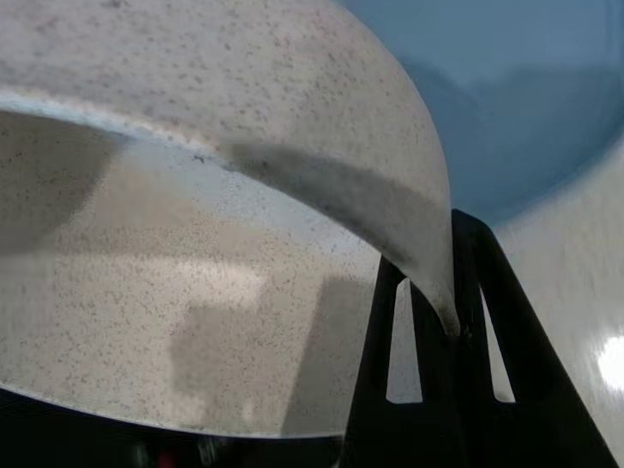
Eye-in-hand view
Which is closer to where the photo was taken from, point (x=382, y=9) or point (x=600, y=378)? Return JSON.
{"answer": "point (x=600, y=378)"}
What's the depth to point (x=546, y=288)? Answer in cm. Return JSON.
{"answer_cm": 22.1}
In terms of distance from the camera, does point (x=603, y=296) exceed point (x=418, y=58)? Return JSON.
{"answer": false}
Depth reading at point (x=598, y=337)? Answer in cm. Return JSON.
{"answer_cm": 21.0}
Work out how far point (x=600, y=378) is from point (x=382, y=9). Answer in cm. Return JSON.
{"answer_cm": 19.0}
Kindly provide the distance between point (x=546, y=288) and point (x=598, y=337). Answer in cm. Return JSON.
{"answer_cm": 2.8}
